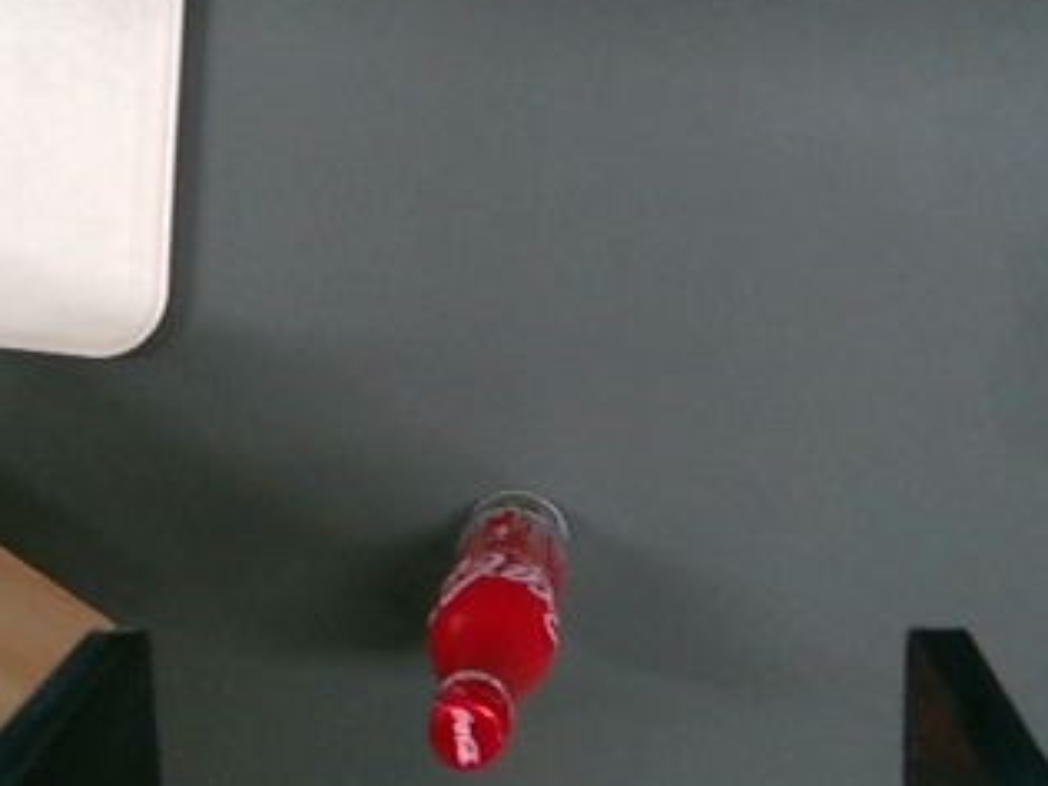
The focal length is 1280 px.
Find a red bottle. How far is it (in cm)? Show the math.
Position in the image: (495, 615)
Edges: (429, 625), (554, 634)
Size in pixels = √((554 − 429)² + (634 − 625)²) = 125 px
Real size ≈ 5.1 cm
Distance = focal length × real size ÷ size in pixels = 1280 × 5.1 ÷ 125 = 52.2 cm
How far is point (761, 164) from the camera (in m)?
0.608
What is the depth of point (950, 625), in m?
0.631
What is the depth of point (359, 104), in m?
0.609
